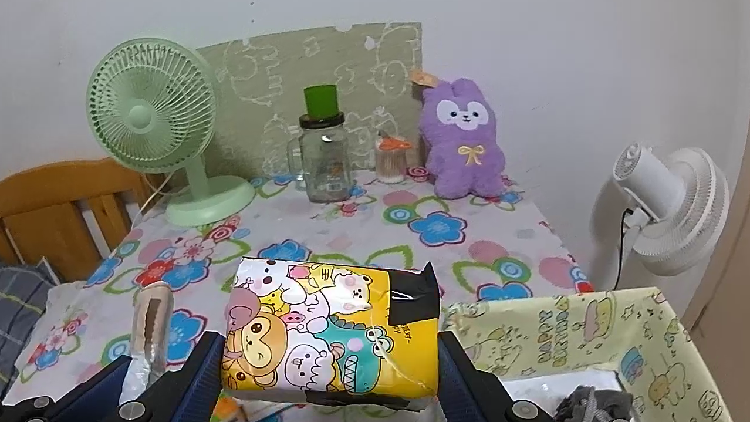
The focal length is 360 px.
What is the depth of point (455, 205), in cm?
53.8
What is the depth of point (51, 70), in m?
0.59
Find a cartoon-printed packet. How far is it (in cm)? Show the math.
Location: (319, 334)
Edges: (227, 330), (436, 337)
Size in pixels = sqrt((436 - 227)^2 + (337 - 330)^2) = 209 px
Physical size ≈ 6.7 cm
Depth = focal length * physical size / size in pixels = 360 * 6.7 / 209 = 11.5 cm
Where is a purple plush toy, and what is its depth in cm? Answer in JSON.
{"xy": [456, 124], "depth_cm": 53.6}
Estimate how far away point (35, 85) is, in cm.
60.9
